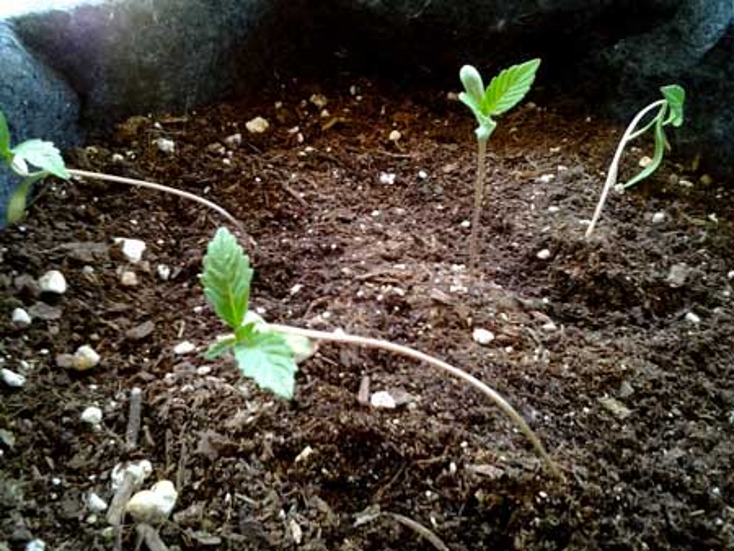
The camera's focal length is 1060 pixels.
At what distance from the camera does the white rock in soil at [154, 502] appear? [inches] Roughly is fine.
=> about 7 in
From the viewpoint of this shot, is the serrated leaf at [227, 277] under 4 in away?
=> nope
From this vantage point, how far off is the long stretched stem at [434, 364]? [inches] Roughly is fine.
=> about 8 in
Depth reading at the pair of young leaves at [245, 323]? [inches] Roughly is fine.
=> about 7 in
Guess how far the surface at [570, 321] is from the lens. [inches] Roughly is fine.
=> about 9 in
how far is it the white rock in soil at [154, 502] to the long stretched stem at [434, 364]
[inches] Roughly is fine.
=> about 2 in
